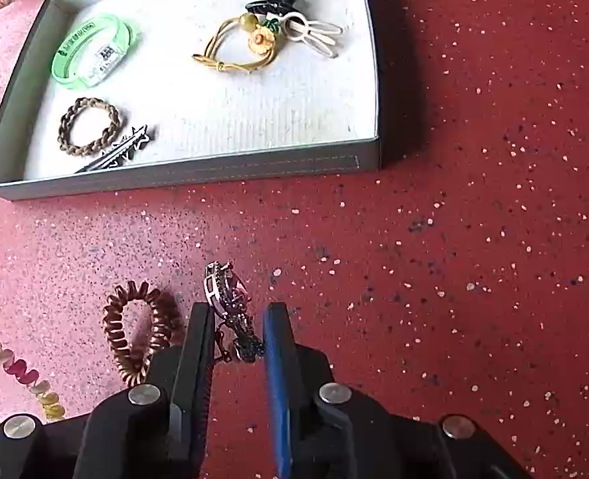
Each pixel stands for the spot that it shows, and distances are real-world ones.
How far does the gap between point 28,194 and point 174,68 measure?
0.145 meters

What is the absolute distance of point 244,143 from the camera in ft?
0.761

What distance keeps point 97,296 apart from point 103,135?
11.0 cm

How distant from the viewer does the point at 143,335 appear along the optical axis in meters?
0.219

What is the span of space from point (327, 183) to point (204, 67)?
0.399 ft

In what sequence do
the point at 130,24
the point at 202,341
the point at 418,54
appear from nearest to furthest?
the point at 202,341, the point at 418,54, the point at 130,24

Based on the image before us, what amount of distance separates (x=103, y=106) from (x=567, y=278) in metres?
0.313

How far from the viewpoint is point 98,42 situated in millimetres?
292

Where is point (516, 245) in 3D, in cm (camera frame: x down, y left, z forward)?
(0.5, -11.3, 18.5)

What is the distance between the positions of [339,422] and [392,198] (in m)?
0.147

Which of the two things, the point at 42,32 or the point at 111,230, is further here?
the point at 42,32

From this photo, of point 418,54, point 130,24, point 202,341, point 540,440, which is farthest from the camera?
point 130,24

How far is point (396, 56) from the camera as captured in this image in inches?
8.88

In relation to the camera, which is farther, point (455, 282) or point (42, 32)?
point (42, 32)

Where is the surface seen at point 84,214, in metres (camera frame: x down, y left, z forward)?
(-0.016, 0.143, 0.252)

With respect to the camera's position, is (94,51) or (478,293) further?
(94,51)

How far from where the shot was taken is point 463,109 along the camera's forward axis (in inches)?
8.20

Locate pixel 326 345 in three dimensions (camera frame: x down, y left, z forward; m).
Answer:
(0.052, -0.016, 0.196)

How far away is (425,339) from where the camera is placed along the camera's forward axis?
0.186m

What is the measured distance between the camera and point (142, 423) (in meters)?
0.073

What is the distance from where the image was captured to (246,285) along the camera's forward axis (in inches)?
8.38

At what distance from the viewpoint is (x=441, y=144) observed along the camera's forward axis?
207mm

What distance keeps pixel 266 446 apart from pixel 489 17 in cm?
28.7
